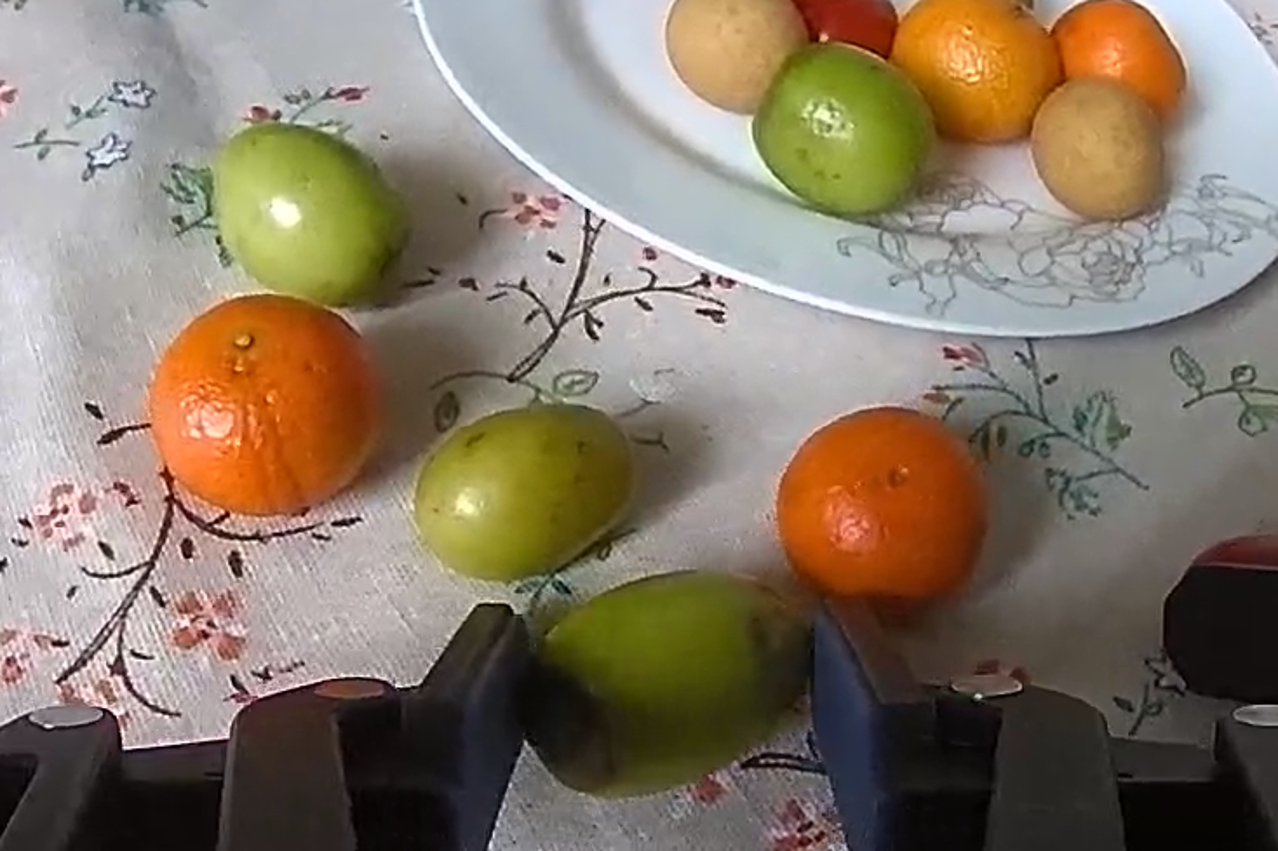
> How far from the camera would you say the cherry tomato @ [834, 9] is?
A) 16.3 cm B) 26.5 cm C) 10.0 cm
B
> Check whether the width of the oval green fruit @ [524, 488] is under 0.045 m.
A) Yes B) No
A
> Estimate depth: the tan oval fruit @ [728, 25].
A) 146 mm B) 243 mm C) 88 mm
B
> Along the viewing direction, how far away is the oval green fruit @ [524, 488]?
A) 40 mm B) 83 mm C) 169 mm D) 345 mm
C
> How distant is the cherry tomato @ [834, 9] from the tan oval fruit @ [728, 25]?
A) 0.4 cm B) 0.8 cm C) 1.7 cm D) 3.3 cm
D
